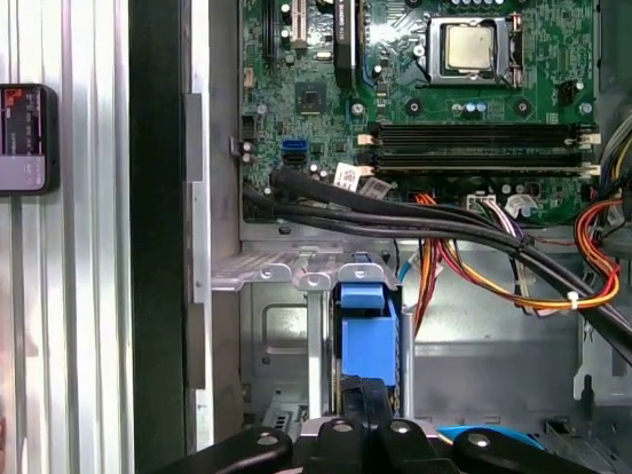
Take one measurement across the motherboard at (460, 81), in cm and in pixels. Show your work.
Real size ≈ 24.0 cm
Edge pixels: (243, 81), (592, 81)
Size in the image = 592 - 243 = 349 px
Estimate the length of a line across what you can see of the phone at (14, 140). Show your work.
Real size ≈ 7.8 cm
Edge pixels: (14, 84), (14, 194)
Size in the image = 194 - 84 = 110 px
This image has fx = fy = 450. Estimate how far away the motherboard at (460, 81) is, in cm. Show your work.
Distance = focal length × real size / size in the image = 450 × 24.0 / 349 = 30.9 cm
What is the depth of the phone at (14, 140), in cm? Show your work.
Distance = focal length × real size / size in the image = 450 × 7.8 / 110 = 31.9 cm
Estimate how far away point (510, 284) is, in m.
0.33
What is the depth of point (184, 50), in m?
0.16
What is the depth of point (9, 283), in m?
0.34
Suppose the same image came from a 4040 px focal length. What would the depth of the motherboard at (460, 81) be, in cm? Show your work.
Distance = focal length × real size / size in the image = 4040 × 24.0 / 349 = 277.8 cm
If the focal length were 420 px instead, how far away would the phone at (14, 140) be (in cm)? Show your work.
Distance = focal length × real size / size in the image = 420 × 7.8 / 110 = 29.8 cm
